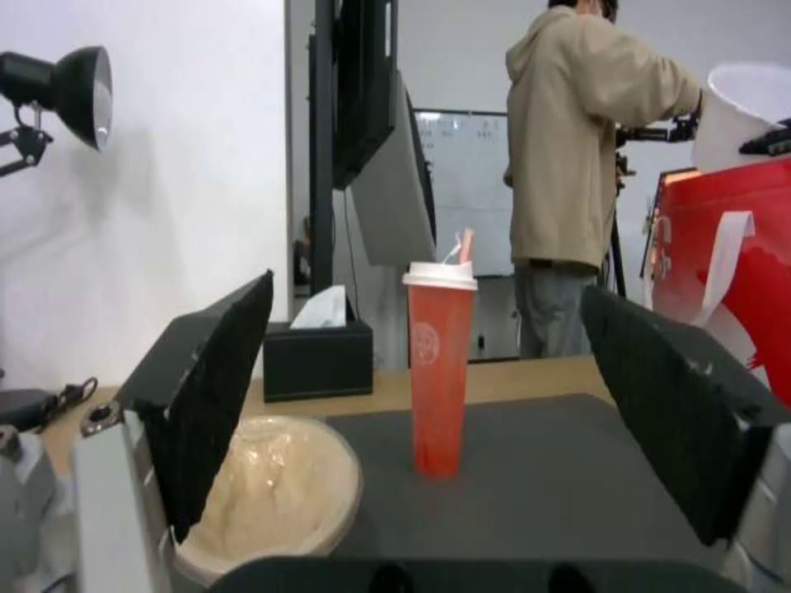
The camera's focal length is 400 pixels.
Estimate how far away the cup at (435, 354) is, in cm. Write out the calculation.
Actual size: about 6.8 cm
Edges: (410, 356), (468, 353)
Size in pixels = sqrt((468 - 410)^2 + (356 - 353)^2) = 58 px
Distance = focal length * actual size / size in pixels = 400 * 6.8 / 58 = 46.9 cm
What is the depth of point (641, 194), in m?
3.11
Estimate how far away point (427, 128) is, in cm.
272.5
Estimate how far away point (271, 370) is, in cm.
69.4
